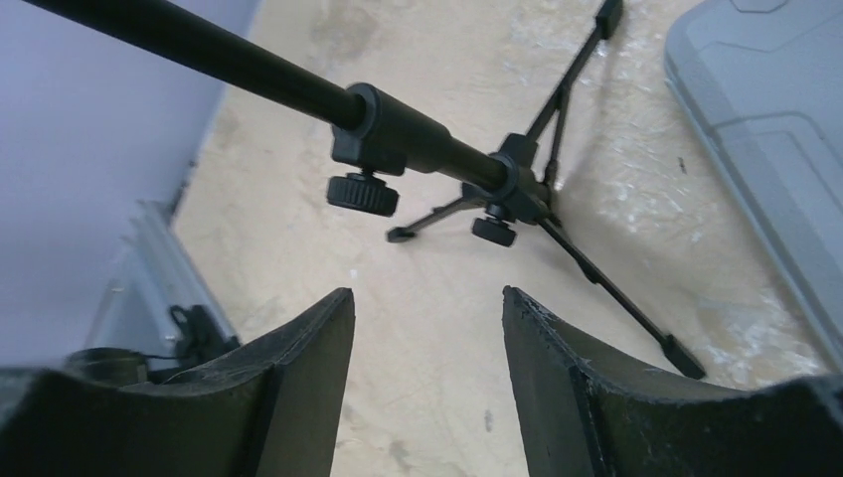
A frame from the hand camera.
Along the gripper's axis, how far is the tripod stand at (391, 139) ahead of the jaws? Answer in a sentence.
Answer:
The forward distance from the fingertips along the approach axis to the tripod stand at (391, 139) is 27 millimetres.
